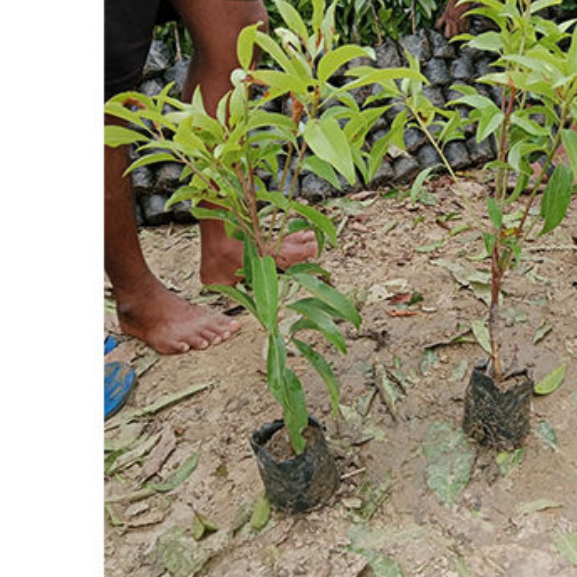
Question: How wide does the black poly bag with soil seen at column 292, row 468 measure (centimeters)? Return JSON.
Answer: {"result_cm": 11.4}

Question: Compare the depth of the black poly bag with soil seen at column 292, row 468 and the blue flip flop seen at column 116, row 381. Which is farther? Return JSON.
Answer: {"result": "blue flip flop"}

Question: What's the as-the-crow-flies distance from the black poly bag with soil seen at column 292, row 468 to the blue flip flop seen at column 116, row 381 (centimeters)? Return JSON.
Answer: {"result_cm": 53.8}

